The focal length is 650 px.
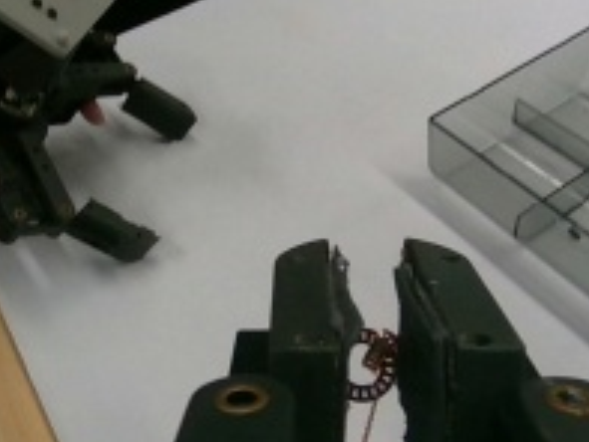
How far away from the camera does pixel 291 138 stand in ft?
1.29

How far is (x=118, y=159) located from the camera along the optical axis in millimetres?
399

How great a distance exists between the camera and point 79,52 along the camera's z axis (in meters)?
0.38

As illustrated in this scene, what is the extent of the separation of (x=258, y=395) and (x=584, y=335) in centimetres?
24.6

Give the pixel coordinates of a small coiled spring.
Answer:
[369, 362]

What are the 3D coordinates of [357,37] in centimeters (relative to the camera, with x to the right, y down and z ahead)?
(4.4, -12.6, 45.6)

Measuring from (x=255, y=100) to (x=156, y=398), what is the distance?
21.0 centimetres

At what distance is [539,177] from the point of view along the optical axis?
0.34 metres

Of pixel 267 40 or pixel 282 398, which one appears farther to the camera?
pixel 267 40

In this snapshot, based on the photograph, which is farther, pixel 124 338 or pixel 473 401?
pixel 124 338

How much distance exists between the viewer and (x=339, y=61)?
1.439ft

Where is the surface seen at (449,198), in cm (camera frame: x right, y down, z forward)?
(8.2, -1.1, 34.1)

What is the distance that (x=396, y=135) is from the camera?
38.2 centimetres

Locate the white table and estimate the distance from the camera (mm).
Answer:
(309,67), 439 mm

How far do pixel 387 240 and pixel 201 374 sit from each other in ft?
0.37

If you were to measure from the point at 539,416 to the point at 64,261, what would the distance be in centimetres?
32.1

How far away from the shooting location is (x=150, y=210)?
36.7cm

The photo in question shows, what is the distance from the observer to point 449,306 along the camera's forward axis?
3.30 inches

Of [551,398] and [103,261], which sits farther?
[103,261]
